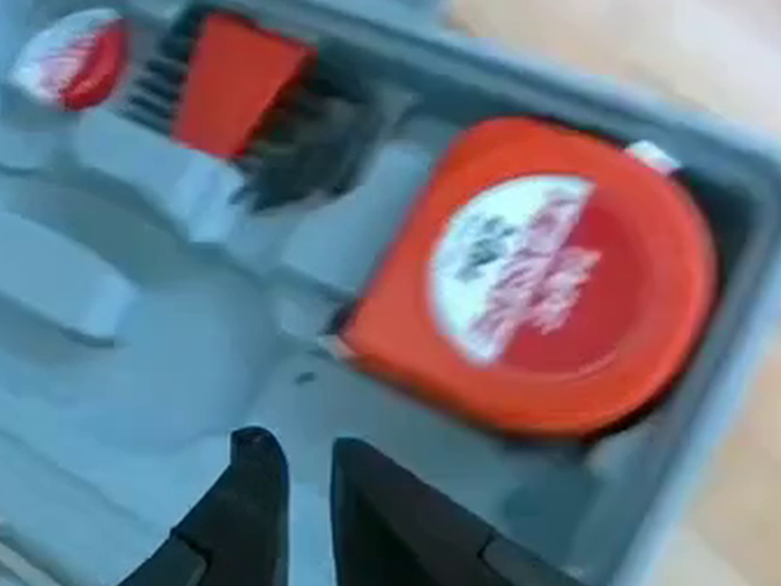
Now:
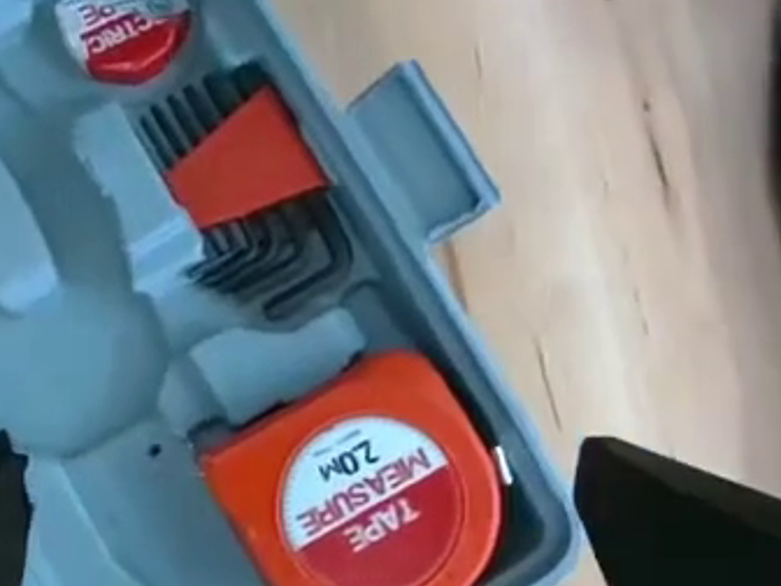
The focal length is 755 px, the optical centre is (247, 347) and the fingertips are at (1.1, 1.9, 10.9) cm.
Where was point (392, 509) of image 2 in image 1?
[566, 263]
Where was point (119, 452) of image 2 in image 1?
[273, 400]
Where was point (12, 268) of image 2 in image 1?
[87, 299]
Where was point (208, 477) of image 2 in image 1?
[360, 356]
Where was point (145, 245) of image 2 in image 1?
[183, 200]
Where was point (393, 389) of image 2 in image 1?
[486, 158]
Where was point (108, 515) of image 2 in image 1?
[305, 466]
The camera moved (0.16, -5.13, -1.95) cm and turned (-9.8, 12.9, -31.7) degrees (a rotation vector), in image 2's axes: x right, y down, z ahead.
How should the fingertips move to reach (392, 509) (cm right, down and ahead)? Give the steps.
Match in image 1: (566, 263)
Lens distortion: small
Corrected for the turn = (566, 263) rotated by (9.8, -12.9, 31.7) degrees = (421, 274)
Disparity in y = 274 - 509 = -235 px
Pixels from centre = 274 - 347 = -73 px
Depth = (focal length · move down - pixels from centre · move ahead) / disparity = (755 · (-5.13) - (-73) · (-1.95)) / (-235) = (-3873.15 - 142.35) / (-235) = -4015.5 / (-235) = 17.1 cm
Right of the camera = (x - centre x) · depth / focal length = (392 - 247) · 17.1 / 755 = 3.3 cm
Down from the camera = (y - centre y) · depth / focal length = (509 - 347) · 17.1 / 755 = 3.7 cm
From the fingertips = (right, down, depth) - fingertips = (3.3, 3.7, 17.1) - (1.1, 1.9, 10.9) = (2.2, 1.8, 6.2) cm
If I closed now, would that point be between the fingertips? no
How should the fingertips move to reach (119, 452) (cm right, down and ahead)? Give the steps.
Match in image 1: (273, 400)
Lens distortion: small
Corrected for the turn = (273, 400) rotated by (9.8, -12.9, 31.7) degrees = (112, 235)
Disparity in y = 235 - 452 = -217 px
Pixels from centre = 235 - 347 = -112 px
Depth = (focal length · move down - pixels from centre · move ahead) / disparity = (755 · (-5.13) - (-112) · (-1.95)) / (-217) = (-3873.15 - 218.4) / (-217) = -4091.55 / (-217) = 18.9 cm
Right of the camera = (x - centre x) · depth / focal length = (119 - 247) · 18.9 / 755 = -3.2 cm
Down from the camera = (y - centre y) · depth / focal length = (452 - 347) · 18.9 / 755 = 2.6 cm
From the fingertips = (right, down, depth) - fingertips = (-3.2, 2.6, 18.9) - (1.1, 1.9, 10.9) = (-4.3, 0.7, 8.0) cm
If I closed now, would that point be between the fingertips? no
